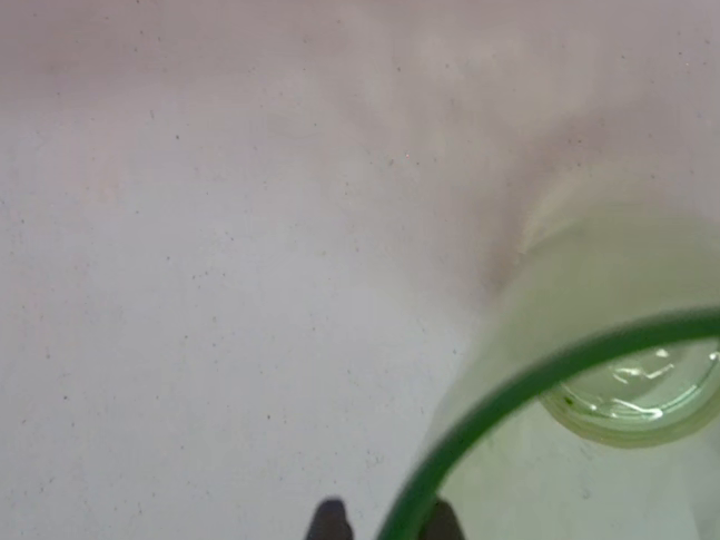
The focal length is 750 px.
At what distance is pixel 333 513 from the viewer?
103mm

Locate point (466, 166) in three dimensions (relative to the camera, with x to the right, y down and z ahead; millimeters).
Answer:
(31, -29, 215)

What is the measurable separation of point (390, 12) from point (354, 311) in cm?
8.2

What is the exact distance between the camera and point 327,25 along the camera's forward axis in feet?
0.700

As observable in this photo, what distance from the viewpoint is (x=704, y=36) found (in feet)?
0.699

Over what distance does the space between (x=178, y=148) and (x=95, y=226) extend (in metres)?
0.031

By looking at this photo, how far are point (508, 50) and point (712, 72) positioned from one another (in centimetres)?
6.1

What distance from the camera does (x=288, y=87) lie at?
214mm

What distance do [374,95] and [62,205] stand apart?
94 millimetres

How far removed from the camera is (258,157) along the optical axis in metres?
0.215

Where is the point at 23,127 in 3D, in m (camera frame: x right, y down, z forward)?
(-0.096, -0.040, 0.215)

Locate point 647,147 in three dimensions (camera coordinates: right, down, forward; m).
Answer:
(0.084, -0.035, 0.214)

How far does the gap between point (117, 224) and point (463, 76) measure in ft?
0.352

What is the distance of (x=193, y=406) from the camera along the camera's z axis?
0.714ft

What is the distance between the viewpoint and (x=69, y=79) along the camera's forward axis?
21.4 centimetres

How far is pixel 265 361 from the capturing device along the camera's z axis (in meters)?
0.217

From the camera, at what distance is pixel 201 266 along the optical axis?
21.6cm
